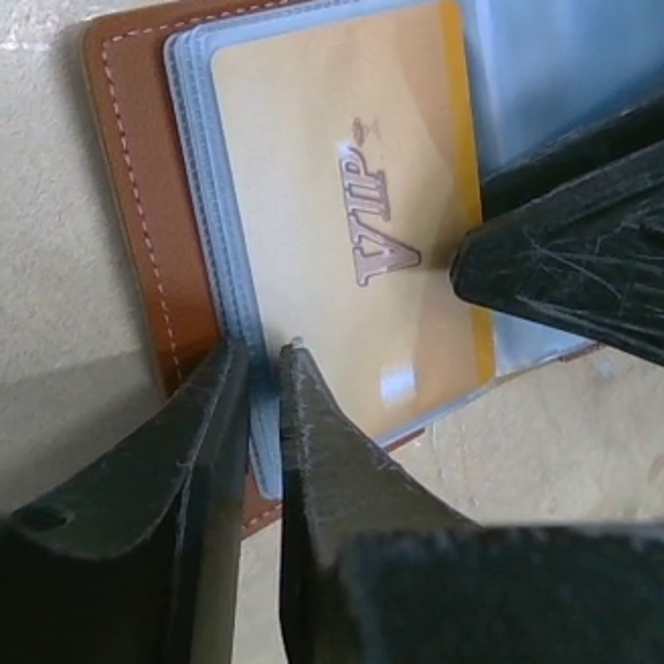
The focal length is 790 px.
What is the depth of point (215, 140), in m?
0.139
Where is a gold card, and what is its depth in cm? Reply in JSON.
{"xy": [347, 114], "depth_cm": 15.1}
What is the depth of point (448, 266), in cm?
16.8
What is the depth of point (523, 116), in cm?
17.5
